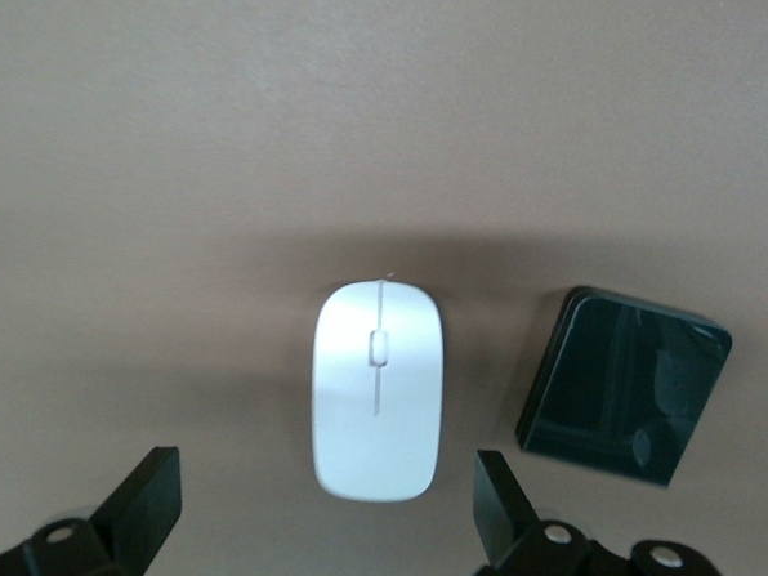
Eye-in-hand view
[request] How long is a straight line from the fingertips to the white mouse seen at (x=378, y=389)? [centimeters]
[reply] 6.6 cm
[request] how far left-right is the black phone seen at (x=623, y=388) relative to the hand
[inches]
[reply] Right 5.2 in
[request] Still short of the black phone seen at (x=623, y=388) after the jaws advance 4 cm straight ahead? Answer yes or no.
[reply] Yes
